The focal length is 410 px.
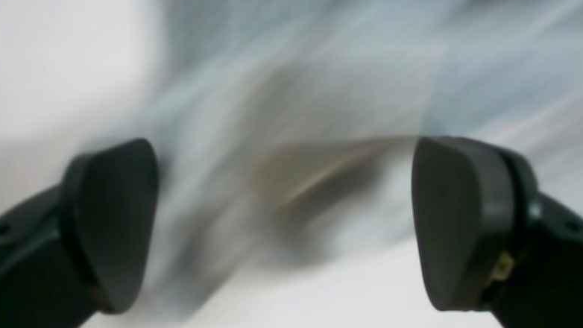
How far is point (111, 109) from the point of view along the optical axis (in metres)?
0.199

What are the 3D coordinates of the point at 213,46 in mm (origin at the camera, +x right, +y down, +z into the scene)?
(-34, -51, 179)

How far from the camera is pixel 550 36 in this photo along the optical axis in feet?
0.463

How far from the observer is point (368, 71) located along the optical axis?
16.1 centimetres

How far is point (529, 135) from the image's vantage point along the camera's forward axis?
0.124 metres

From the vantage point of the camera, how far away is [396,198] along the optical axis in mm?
163

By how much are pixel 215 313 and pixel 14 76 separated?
15.8cm

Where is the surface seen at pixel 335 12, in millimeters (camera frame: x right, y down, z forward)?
(17, -59, 162)

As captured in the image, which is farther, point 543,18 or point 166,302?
point 166,302

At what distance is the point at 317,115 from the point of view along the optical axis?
0.555 ft

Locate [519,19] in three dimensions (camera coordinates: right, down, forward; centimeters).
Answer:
(8.0, -5.1, 14.4)

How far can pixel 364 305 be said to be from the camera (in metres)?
0.173

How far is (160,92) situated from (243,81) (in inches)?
1.65

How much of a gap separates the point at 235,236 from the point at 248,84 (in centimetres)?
6.9

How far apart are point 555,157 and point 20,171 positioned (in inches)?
9.60

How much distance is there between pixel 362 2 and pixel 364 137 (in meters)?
0.051

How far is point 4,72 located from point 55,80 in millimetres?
30

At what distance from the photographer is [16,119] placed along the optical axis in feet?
0.698

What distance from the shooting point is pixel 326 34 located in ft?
0.538
